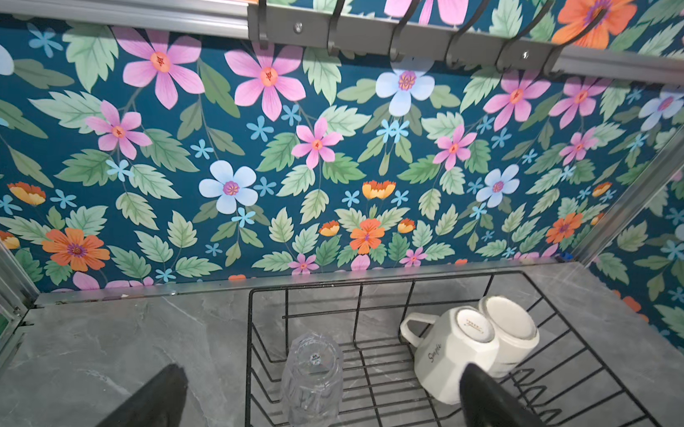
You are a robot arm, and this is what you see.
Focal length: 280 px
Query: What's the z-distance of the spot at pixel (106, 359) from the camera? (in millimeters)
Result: About 371 mm from the camera.
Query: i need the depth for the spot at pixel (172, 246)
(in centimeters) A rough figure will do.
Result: Approximately 45 cm.
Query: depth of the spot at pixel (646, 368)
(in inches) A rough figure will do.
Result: Roughly 21 in from the viewpoint.
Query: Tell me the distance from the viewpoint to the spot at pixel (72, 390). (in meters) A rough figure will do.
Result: The depth is 0.34 m.
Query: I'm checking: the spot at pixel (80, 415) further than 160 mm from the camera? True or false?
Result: true
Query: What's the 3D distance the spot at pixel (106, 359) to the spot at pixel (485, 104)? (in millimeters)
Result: That's roughly 666 mm.
